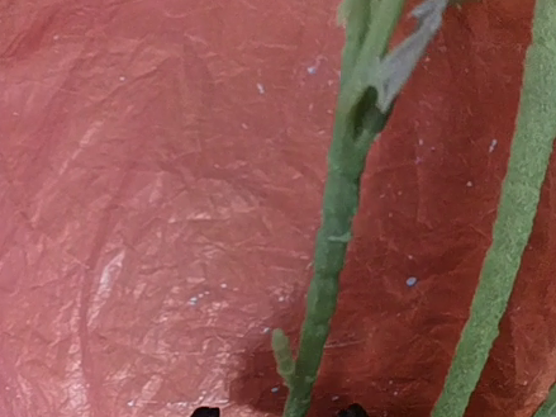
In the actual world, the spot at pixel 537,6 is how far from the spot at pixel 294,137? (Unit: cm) About 5.8 cm
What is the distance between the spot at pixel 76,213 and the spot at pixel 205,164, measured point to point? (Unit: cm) About 4.6 cm
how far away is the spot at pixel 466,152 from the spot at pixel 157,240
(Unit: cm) About 7.6 cm
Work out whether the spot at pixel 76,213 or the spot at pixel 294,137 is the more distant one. The spot at pixel 76,213
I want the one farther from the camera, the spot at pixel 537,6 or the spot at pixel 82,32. The spot at pixel 82,32
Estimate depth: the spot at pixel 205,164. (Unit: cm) About 10.0 cm
